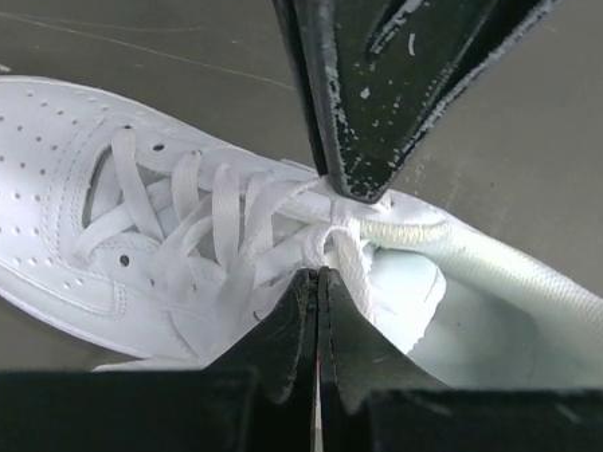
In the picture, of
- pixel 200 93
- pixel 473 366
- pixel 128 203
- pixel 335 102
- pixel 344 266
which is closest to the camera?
pixel 335 102

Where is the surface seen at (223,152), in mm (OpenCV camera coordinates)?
(-26, -25, 177)

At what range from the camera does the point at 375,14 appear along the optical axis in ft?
0.293

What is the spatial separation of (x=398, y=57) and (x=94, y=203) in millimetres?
120

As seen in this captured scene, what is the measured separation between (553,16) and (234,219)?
9.48 inches

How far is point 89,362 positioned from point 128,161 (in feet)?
0.370

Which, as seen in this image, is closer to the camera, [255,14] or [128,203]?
[128,203]

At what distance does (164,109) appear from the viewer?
250 mm

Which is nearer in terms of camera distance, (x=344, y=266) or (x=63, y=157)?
(x=344, y=266)

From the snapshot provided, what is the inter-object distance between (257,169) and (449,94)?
0.078 meters

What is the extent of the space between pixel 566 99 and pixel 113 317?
0.260m

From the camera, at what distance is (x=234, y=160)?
0.171 metres

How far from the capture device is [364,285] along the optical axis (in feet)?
0.483

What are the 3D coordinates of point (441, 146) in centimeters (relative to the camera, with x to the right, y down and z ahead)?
(7.4, -4.2, 27.4)

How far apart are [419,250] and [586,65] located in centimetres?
20.7

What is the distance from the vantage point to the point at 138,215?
17.2 cm

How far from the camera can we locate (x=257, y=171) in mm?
167

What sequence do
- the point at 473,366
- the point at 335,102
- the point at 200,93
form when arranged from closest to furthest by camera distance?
1. the point at 335,102
2. the point at 473,366
3. the point at 200,93

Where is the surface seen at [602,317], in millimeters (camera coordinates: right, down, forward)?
(101, 31, 173)

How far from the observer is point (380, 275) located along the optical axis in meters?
0.160

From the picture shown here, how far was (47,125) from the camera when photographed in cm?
18.4

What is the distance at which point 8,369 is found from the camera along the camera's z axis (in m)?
0.232

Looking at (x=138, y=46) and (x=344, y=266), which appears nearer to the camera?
(x=344, y=266)
